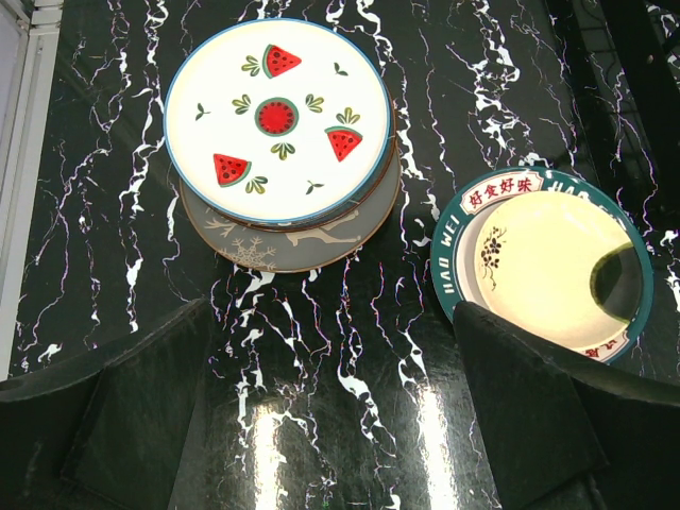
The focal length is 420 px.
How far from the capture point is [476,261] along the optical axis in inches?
14.91

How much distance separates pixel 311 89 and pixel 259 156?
0.084m

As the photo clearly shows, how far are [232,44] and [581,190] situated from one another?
0.368 meters

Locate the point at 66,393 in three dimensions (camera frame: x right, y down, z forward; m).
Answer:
(-0.047, 0.023, 0.070)

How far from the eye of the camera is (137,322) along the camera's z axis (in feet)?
1.278

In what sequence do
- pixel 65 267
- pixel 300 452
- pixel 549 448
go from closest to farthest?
1. pixel 549 448
2. pixel 300 452
3. pixel 65 267

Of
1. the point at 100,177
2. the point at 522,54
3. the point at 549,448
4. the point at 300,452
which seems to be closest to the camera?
the point at 549,448

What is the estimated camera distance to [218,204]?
36.3 cm

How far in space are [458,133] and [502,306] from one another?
0.633 ft

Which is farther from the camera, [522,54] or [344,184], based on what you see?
[522,54]

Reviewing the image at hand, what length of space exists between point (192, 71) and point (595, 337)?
436 millimetres

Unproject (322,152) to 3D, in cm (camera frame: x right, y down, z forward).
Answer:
(-1.8, -9.9, 38.4)

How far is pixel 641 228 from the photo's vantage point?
0.408 metres

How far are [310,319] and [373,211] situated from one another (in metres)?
0.116

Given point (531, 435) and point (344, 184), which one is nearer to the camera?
point (531, 435)

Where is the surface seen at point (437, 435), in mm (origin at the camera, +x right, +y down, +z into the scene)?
(83, 152, 356)

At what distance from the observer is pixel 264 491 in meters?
0.345

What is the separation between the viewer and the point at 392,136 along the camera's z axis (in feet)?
1.259

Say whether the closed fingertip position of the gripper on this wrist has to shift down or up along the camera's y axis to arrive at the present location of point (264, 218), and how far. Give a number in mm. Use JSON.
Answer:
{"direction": "up", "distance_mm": 55}

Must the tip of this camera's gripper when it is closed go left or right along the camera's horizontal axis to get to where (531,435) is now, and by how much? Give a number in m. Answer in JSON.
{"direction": "right", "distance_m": 0.045}

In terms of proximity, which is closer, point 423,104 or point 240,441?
point 240,441

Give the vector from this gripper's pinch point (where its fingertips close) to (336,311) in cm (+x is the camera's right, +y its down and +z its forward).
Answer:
(-0.3, 3.0, 24.0)

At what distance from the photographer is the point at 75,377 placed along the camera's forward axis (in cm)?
7.9

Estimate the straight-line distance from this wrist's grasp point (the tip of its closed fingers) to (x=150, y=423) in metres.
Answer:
0.070

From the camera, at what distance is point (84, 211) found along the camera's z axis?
0.425 meters

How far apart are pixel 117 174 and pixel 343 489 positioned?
38.2 cm

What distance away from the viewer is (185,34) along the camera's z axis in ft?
1.619
